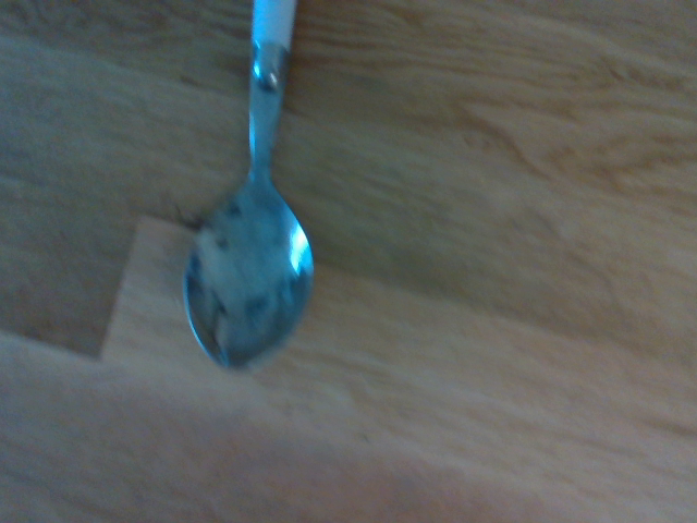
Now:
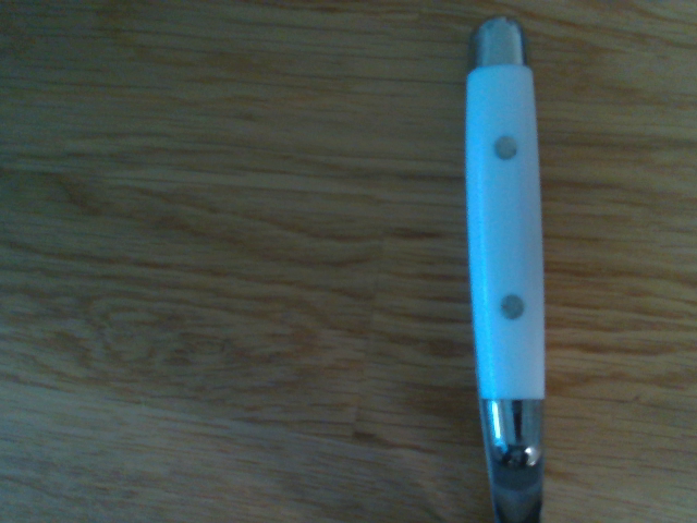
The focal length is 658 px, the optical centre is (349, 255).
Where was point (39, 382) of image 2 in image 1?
out of view
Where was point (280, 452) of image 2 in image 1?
[135, 83]
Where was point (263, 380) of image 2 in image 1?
[130, 42]
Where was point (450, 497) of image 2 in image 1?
[233, 118]
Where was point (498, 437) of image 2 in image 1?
[257, 69]
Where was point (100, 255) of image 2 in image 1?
out of view
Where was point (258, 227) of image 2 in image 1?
out of view
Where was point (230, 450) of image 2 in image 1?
[105, 79]
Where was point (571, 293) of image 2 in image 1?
[324, 11]
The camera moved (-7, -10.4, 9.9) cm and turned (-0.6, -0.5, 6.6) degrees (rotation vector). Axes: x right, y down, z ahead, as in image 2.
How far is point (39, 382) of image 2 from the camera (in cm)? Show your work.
Same point in image 1: out of view, so can't triangulate
Depth ≈ 15.9 cm
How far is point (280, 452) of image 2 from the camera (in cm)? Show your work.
Same point in image 1: (135, 83)
Lens distortion: small
Without the rotation = (135, 83) rotated by (0.6, 0.5, -6.6) degrees = (122, 102)
Parallax in y = 102 − 452 = -350 px
Pixels from centre = 102 − 255 = -153 px
Depth = (focal length × move down − pixels from centre × move ahead) ÷ parallax = (658 × (-10.4) − (-153) × 9.9) ÷ (-350) = (-6843.2 − (-1514.7)) ÷ (-350) = -5328.5 ÷ (-350) = 15.2 cm
